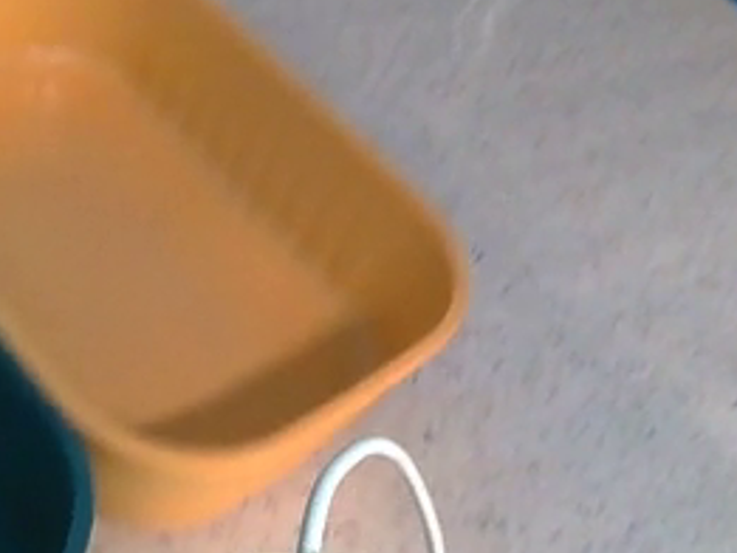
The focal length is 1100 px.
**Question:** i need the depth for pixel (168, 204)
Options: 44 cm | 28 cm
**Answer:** 44 cm

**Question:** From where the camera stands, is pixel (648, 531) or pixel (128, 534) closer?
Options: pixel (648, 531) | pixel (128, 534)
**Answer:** pixel (128, 534)

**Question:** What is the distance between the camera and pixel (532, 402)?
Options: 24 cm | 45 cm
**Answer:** 45 cm

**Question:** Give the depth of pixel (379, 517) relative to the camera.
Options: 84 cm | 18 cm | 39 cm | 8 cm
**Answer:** 39 cm

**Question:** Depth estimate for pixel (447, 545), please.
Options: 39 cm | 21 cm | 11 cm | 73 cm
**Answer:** 39 cm

